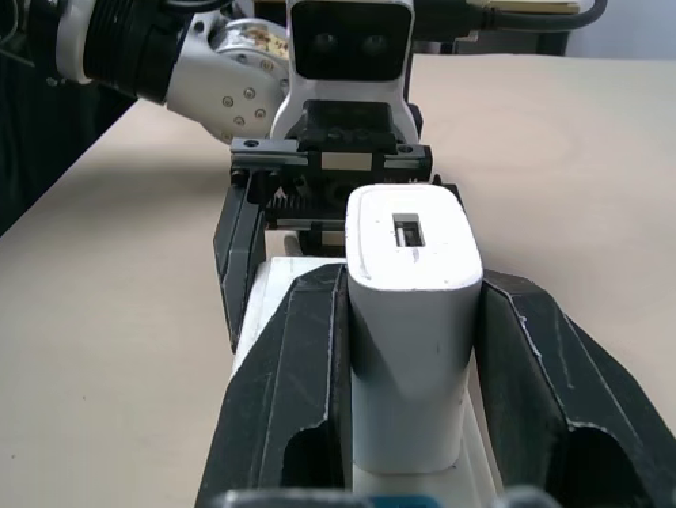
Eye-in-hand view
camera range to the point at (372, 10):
170 millimeters
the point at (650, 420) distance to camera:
61 millimeters
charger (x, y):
(405, 314)
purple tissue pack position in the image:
no purple tissue pack in view
